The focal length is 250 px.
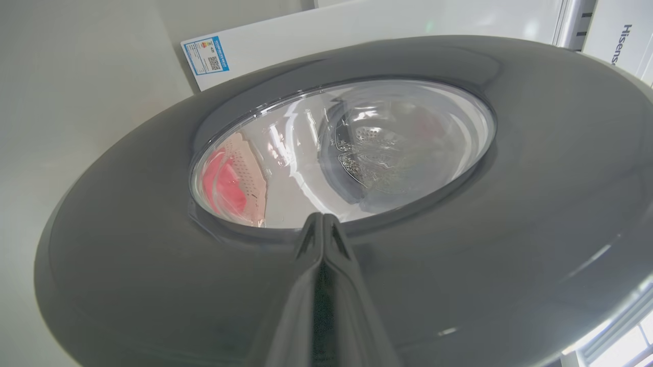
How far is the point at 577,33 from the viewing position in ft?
0.943

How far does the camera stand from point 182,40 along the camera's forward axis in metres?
0.423

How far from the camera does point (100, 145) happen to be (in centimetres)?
41.6

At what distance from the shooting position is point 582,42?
29.3 centimetres

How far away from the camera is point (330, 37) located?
1.151 feet

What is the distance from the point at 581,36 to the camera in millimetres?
290

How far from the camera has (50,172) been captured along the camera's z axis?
353 millimetres

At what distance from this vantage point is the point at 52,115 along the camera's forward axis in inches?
13.92
